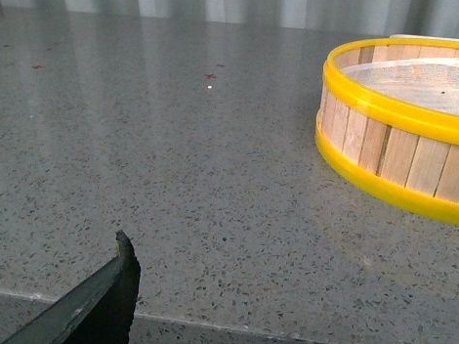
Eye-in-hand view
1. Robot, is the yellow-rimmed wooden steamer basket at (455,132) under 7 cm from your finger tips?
Nope.
